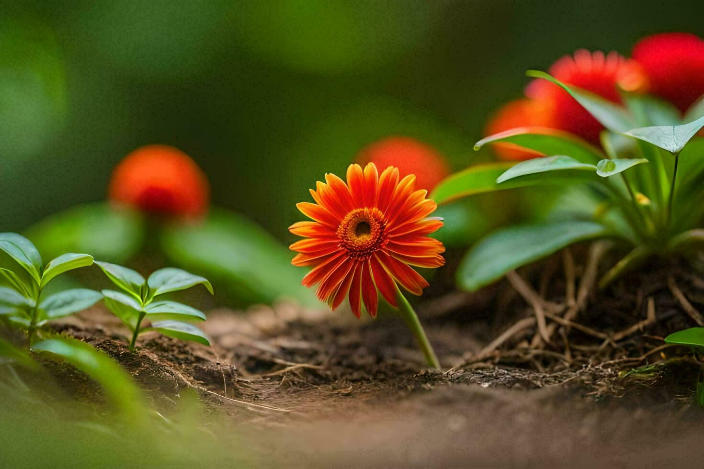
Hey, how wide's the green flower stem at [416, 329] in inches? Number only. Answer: 0.2
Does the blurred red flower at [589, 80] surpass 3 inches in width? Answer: Nope
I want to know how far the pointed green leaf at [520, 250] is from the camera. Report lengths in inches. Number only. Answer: 15.3
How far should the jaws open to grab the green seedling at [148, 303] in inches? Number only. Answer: 2.1
